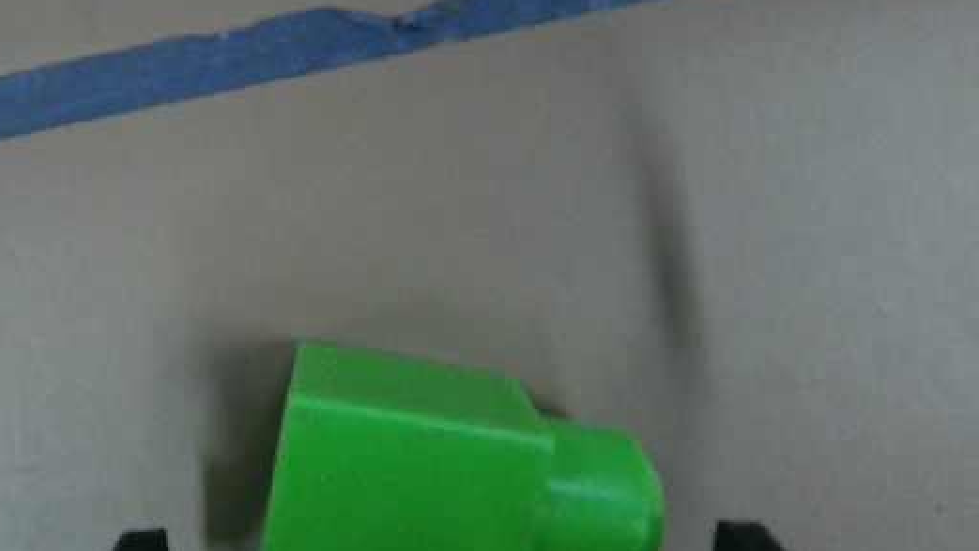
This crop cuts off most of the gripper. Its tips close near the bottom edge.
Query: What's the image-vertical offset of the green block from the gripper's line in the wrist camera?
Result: up: 20 millimeters
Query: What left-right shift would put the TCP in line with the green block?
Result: left: 4 millimeters
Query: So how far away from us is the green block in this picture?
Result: around 121 millimeters
